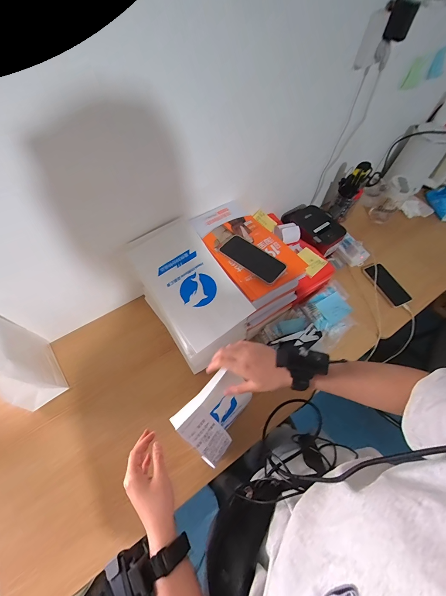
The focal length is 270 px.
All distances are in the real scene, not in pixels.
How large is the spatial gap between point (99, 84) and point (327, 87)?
2.908 ft

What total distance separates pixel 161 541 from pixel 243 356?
0.877ft

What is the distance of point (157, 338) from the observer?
2.439 ft

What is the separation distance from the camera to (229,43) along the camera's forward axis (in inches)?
34.29

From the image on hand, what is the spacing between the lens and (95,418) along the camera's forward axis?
0.637 metres

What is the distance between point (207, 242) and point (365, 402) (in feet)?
1.505

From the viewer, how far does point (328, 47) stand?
2.302 ft

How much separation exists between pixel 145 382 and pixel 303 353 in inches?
17.41

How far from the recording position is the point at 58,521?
0.538 metres

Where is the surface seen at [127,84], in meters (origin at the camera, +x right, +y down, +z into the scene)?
(-0.376, -0.840, 1.077)

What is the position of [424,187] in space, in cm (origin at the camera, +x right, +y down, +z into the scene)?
(78.2, -42.6, 106.0)

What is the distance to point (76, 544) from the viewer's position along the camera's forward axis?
529 mm

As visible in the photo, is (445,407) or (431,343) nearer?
(445,407)

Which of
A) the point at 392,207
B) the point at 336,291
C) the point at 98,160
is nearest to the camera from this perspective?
the point at 98,160

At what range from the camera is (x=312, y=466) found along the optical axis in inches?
17.51

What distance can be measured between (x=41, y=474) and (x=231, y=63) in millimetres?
1263

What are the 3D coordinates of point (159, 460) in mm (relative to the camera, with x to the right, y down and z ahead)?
(-98, 252, 424)

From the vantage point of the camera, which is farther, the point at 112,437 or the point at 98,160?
the point at 112,437

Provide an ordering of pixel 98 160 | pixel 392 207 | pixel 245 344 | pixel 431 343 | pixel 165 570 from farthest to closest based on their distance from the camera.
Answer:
pixel 431 343 → pixel 392 207 → pixel 98 160 → pixel 245 344 → pixel 165 570

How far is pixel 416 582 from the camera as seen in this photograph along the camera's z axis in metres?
0.186

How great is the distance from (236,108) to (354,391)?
41.09 inches

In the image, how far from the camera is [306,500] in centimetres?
35.6
